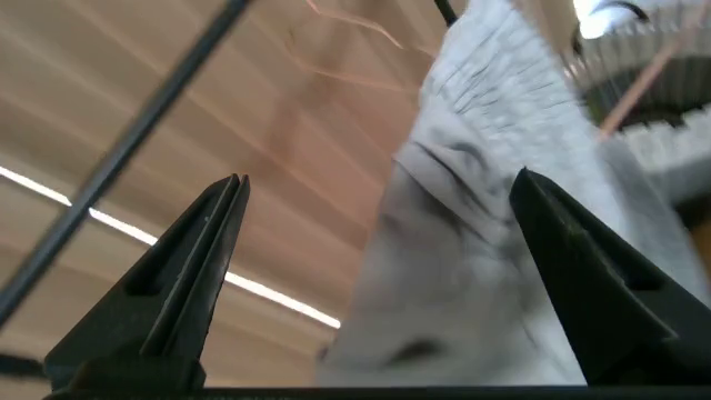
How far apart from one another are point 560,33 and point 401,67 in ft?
2.213

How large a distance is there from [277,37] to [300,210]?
0.368m

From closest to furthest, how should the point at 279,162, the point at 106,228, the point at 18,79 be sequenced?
the point at 18,79 → the point at 106,228 → the point at 279,162

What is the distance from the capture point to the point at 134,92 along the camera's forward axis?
1.969 ft

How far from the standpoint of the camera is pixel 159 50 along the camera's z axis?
602 mm

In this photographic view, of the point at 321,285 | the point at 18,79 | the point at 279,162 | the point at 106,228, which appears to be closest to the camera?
the point at 18,79

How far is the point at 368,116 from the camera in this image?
901mm

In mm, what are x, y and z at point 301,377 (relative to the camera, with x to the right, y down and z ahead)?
(-141, 509, 1018)

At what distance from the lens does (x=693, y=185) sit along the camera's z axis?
788 mm

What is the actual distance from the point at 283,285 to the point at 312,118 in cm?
40.5

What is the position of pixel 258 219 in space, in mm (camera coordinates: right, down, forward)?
(-207, 49, 806)

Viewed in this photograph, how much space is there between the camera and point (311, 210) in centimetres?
86.8

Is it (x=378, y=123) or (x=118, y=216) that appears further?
(x=378, y=123)

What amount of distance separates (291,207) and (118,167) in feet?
1.567

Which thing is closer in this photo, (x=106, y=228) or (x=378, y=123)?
(x=106, y=228)

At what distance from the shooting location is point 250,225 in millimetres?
808

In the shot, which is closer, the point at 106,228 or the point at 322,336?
the point at 106,228

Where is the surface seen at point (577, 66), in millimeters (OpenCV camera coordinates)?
(570, -330, 912)

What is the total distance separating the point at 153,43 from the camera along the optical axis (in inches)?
23.42

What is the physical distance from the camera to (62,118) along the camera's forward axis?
557 millimetres

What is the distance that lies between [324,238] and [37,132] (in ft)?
1.895

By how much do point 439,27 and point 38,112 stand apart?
865mm

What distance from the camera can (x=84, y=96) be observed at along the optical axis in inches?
22.18
